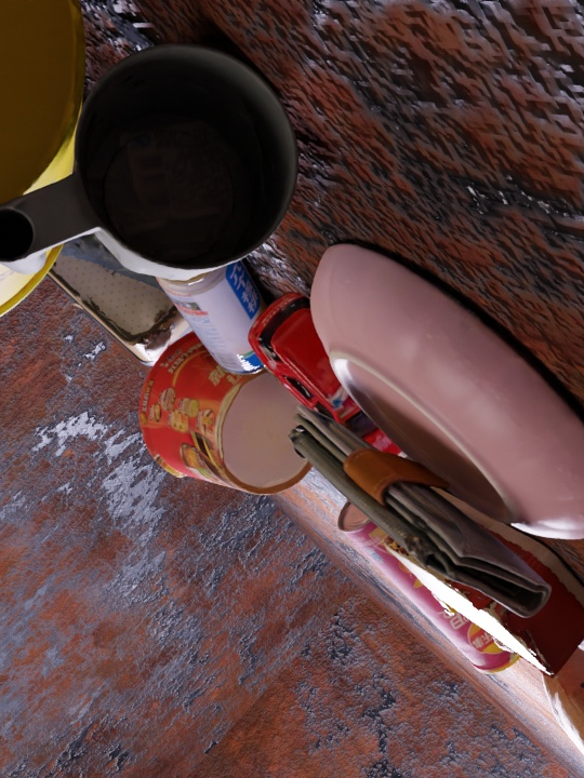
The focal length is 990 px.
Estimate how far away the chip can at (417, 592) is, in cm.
92.2
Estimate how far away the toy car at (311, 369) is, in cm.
58.8
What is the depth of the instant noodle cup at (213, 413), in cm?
83.1
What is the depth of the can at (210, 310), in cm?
67.1
